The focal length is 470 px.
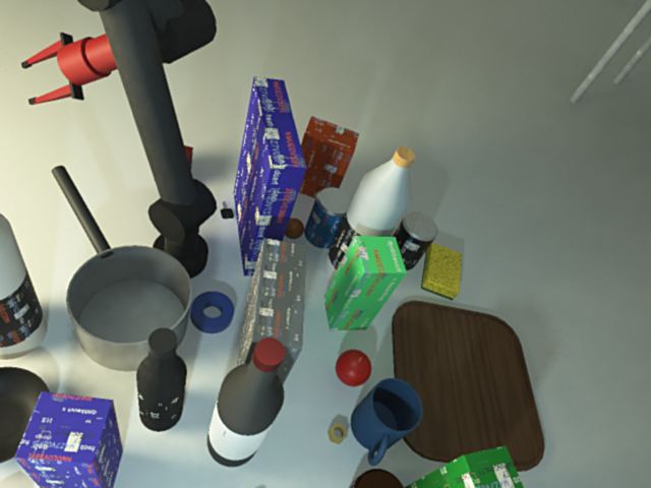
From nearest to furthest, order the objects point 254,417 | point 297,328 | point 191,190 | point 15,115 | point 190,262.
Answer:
point 254,417, point 297,328, point 191,190, point 190,262, point 15,115

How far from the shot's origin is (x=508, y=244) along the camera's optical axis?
44.39 inches

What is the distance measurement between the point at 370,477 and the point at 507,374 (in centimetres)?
36.0

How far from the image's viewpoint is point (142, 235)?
0.869 m

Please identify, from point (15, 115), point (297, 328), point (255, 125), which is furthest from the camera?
point (15, 115)

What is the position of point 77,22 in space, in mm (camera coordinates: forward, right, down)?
(1199, -626, -559)

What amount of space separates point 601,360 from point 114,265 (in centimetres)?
96.0

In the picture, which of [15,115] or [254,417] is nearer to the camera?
[254,417]

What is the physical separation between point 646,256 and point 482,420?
0.761 m

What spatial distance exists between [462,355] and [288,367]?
1.309 ft

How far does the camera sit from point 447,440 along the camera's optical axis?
0.783 meters

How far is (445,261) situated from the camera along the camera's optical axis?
0.992 meters

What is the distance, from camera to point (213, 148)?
105.5 centimetres

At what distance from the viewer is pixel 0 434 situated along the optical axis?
620mm

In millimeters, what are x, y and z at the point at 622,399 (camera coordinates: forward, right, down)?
(938, 586, 306)

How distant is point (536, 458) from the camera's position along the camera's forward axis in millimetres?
805

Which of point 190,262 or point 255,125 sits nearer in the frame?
point 255,125

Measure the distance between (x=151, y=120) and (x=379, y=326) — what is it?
0.529 meters

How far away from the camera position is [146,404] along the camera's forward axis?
0.598 meters

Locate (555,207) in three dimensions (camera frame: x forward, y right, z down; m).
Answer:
(1.270, 0.617, -0.097)

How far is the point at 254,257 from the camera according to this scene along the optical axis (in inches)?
32.79

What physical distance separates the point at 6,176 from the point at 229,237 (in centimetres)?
41.5
